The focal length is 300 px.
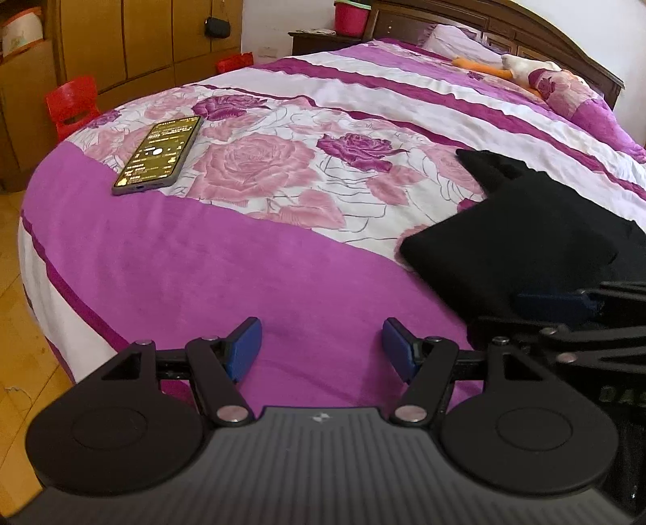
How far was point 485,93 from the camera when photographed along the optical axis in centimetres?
82.3

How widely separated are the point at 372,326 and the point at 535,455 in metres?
0.130

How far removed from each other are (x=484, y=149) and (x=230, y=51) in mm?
2436

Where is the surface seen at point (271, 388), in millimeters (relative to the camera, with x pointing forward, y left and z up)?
(139, 26, -67)

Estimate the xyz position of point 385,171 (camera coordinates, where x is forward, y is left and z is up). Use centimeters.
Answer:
(28.6, -6.2, 8.1)

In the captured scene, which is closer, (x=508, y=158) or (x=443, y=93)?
(x=508, y=158)

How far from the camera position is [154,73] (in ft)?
4.748

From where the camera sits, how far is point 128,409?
5.3 cm

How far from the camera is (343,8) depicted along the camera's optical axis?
1516 millimetres

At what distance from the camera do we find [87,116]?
1.025 meters

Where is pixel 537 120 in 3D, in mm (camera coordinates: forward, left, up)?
(631, -609, 379)

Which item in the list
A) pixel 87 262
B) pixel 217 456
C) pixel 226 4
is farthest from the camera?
pixel 226 4

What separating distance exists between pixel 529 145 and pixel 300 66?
59.7 cm

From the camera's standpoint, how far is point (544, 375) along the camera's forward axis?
65mm

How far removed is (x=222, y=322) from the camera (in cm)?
16.7

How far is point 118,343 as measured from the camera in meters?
0.164

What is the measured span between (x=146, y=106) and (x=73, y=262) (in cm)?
34.4

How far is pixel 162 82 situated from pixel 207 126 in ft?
5.881

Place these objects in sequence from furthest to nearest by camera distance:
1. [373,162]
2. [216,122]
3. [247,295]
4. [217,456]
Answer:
[216,122], [373,162], [247,295], [217,456]

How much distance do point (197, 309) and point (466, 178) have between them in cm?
29.3

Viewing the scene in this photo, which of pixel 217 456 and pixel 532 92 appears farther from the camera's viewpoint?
pixel 532 92

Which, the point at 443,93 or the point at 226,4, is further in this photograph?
the point at 226,4

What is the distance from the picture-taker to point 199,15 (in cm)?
150.2
